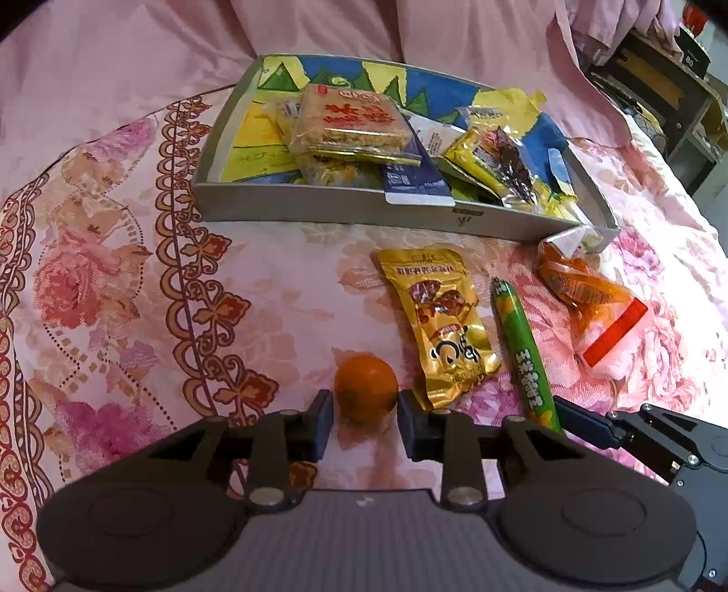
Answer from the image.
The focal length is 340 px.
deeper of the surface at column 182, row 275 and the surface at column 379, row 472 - The surface at column 182, row 275
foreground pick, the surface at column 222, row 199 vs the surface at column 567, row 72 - The surface at column 222, row 199
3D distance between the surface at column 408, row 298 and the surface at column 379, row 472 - 4.0in
